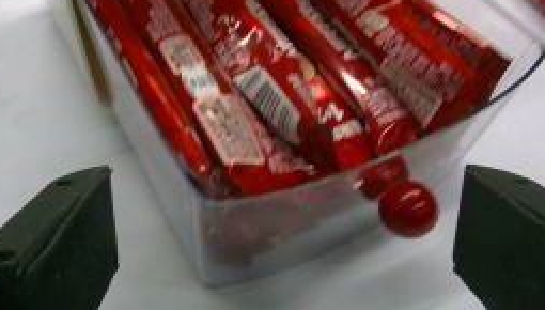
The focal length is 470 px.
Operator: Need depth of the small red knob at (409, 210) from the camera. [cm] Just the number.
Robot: 13.8
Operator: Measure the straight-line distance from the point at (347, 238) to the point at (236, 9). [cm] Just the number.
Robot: 8.9
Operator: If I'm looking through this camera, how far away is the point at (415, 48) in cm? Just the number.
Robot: 15.3
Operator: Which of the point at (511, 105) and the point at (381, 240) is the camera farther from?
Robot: point at (511, 105)
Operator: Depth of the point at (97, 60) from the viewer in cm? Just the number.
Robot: 17.7
